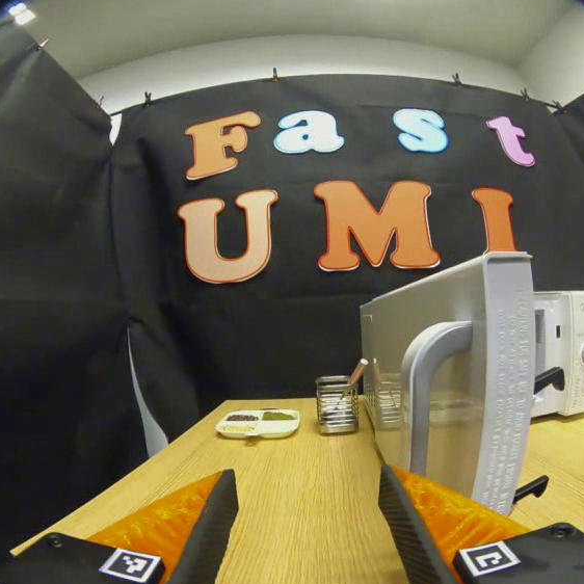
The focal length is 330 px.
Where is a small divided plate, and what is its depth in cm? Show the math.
Location: (258, 423)
Opposite edges: (216, 423), (299, 423)
Size in pixels = 299 - 216 = 83 px
Actual size: about 16.4 cm
Distance = focal length * actual size / size in pixels = 330 * 16.4 / 83 = 65.2 cm
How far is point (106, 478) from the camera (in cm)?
73.0
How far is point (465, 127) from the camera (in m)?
0.889
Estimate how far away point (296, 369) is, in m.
0.985
